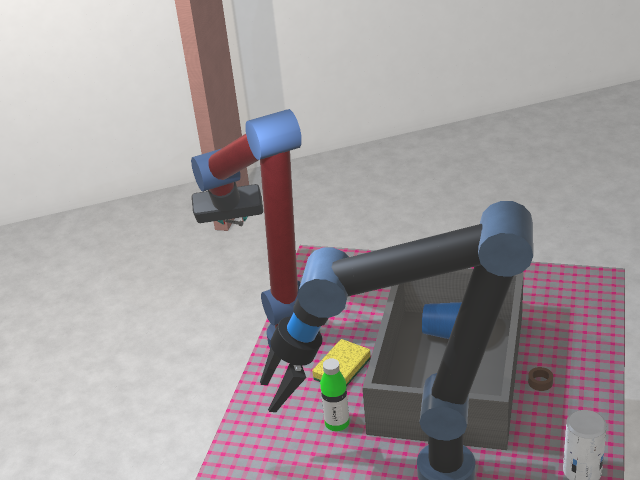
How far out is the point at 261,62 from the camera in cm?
396.5

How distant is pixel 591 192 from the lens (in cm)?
383.9

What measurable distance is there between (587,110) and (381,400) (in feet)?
9.413

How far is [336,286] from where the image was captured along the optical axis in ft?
5.136

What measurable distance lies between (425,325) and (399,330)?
8.0 cm

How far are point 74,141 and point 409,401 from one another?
8.074ft

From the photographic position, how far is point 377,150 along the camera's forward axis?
4.239m

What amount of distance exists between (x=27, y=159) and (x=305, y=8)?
1218 mm

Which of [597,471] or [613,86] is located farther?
[613,86]

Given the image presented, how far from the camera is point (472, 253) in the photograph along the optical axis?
1.484 m

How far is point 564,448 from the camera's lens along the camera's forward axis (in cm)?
175.2

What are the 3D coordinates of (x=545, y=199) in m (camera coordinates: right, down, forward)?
(0.853, -0.153, 3.827)

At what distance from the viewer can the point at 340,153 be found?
424.5cm

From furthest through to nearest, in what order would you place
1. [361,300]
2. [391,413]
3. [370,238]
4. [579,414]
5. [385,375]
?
[370,238]
[361,300]
[385,375]
[391,413]
[579,414]

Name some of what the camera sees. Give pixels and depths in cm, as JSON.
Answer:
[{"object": "can", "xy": [584, 445], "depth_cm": 169.3}, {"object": "bottle", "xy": [334, 396], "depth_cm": 185.6}]

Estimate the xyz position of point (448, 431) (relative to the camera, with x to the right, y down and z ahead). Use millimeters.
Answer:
(213, 318, 1678)

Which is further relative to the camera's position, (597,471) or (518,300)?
(518,300)

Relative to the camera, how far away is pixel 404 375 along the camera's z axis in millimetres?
2012
